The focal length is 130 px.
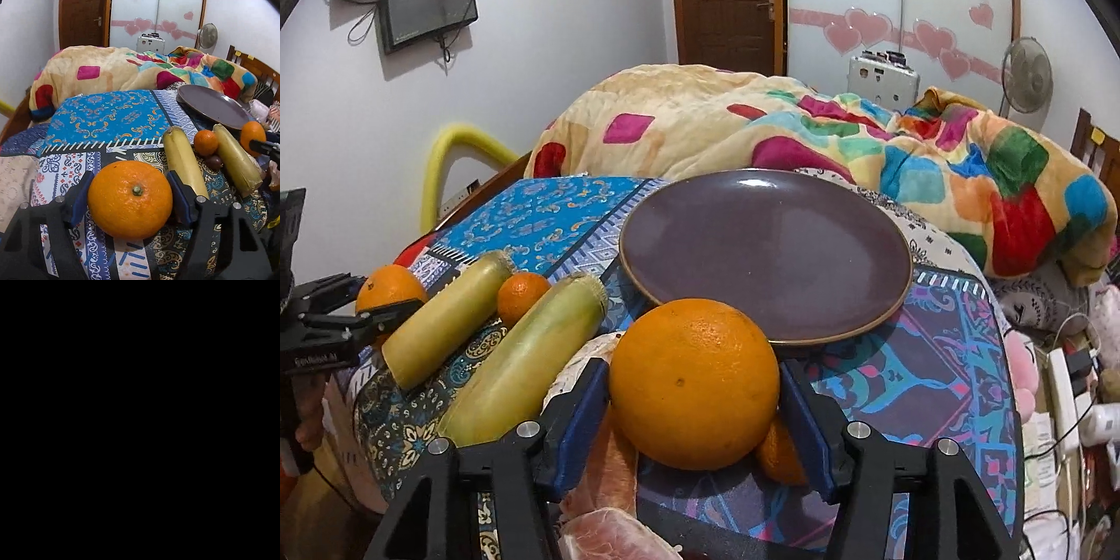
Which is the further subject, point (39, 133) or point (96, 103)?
point (39, 133)

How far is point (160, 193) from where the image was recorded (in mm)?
84

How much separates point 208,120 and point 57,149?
271mm

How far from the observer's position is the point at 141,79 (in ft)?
1.476

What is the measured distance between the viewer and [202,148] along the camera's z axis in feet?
0.531

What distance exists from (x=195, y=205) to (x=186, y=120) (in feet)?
0.616

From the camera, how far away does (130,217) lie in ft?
0.229

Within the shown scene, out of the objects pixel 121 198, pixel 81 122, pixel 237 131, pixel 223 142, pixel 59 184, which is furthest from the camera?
pixel 237 131

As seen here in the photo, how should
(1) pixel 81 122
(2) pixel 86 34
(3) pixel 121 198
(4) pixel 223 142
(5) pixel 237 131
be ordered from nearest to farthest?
1. (3) pixel 121 198
2. (4) pixel 223 142
3. (1) pixel 81 122
4. (5) pixel 237 131
5. (2) pixel 86 34

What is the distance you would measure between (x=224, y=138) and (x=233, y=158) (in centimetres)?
3.2

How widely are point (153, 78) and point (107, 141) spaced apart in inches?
14.49

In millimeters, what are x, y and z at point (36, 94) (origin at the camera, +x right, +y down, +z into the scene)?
(-444, -198, 415)

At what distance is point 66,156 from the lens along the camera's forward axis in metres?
0.151

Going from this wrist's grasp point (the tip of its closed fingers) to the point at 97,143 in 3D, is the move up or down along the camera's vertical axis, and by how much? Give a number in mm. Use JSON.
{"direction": "up", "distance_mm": 28}

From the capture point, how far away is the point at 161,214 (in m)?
0.077

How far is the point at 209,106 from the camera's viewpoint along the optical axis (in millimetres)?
282

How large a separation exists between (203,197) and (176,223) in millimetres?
56

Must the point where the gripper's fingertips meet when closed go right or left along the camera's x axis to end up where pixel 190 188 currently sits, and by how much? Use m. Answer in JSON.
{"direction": "right", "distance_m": 0.046}

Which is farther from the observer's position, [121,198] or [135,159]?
[135,159]

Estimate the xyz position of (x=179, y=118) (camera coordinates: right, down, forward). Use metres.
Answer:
(0.074, -0.040, 0.237)

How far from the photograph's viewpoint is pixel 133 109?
0.241 meters

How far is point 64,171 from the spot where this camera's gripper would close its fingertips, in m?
0.080

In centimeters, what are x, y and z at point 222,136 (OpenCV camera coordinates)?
(11.9, -0.4, 16.4)

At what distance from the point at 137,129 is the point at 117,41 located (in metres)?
2.006

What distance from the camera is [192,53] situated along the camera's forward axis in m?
0.811

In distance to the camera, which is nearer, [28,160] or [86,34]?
[28,160]

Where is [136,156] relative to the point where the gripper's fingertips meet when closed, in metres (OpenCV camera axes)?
(0.005, -0.012, 0.034)
